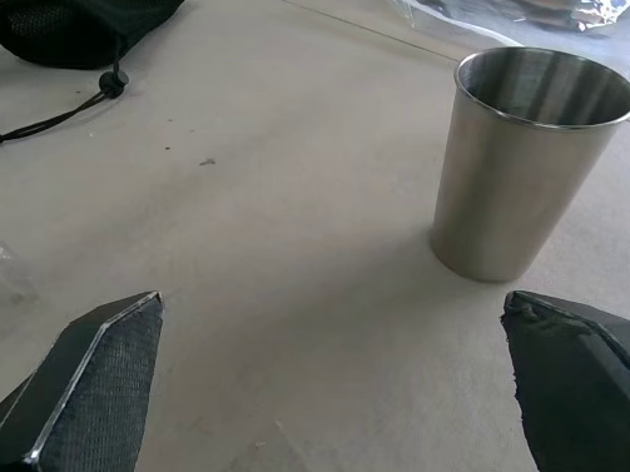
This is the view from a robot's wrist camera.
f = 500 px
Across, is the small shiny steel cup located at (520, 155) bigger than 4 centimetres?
Yes.
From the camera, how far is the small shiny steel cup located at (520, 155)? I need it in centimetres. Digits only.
16.3
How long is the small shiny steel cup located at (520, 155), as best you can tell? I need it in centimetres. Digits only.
9.0
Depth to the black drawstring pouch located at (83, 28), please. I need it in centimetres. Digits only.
33.5
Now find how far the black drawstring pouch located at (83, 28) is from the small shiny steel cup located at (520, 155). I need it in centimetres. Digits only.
30.2
